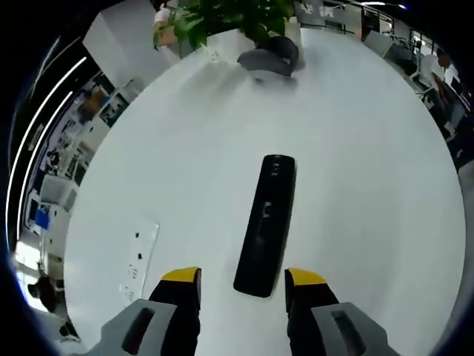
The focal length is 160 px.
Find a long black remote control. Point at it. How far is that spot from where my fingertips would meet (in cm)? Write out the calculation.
Where the fingertips would meet: at (241, 251), depth ~ 12.4 cm
Long black remote control: at (269, 222), depth ~ 14.8 cm
Ahead = object depth - fingertip depth = 14.8 - 12.4 = 2.4 cm
Right of the fingertips ~ 2.6 cm
Down from the fingertips ~ -2.1 cm
Total distance = sqrt(ahead**2 + right**2 + down**2) = sqrt(2.4**2 + 2.6**2 + (-2.1)**2) = 4.1 cm
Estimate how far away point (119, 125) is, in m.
0.425
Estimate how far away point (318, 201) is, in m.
0.153
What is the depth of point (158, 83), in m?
0.500
